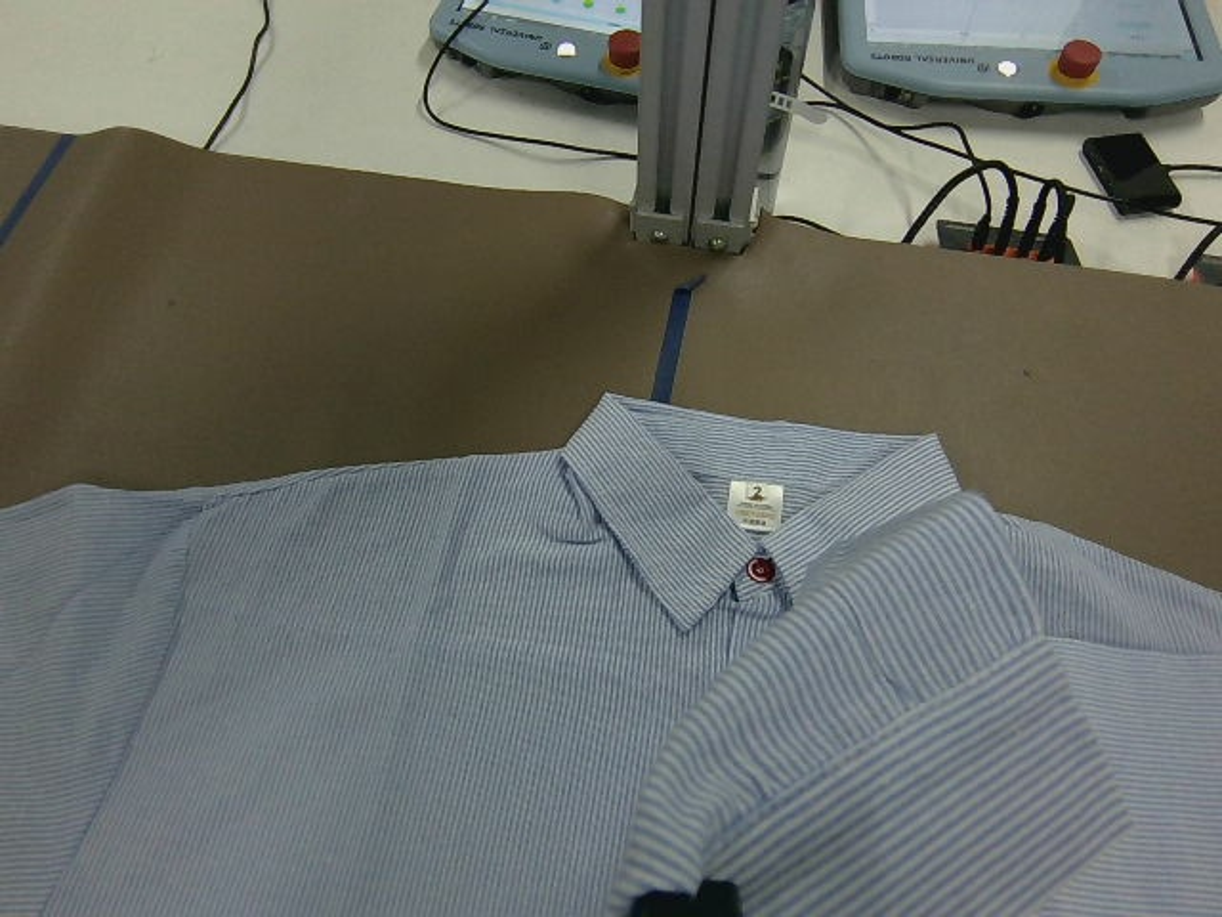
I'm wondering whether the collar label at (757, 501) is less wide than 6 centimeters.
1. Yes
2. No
1.
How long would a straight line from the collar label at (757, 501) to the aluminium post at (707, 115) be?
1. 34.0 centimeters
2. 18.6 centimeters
2.
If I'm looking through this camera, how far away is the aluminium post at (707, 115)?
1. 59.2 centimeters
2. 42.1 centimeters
2.
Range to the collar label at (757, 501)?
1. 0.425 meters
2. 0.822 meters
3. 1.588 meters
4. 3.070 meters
1.
